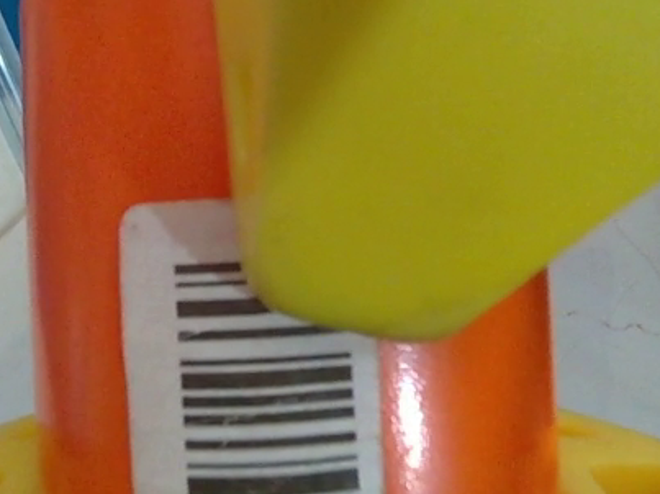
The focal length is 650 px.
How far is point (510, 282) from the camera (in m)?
0.040
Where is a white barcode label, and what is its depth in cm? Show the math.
Position in the image: (264, 457)
Endpoints: (127, 400), (379, 389)
Apparent span = sqrt((379 - 127)^2 + (400 - 389)^2) = 252 px
Physical span ≈ 2.1 cm
Distance = focal length * physical span / apparent span = 650 * 2.1 / 252 = 5.4 cm
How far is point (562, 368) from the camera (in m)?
0.395
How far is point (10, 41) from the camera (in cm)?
73.8
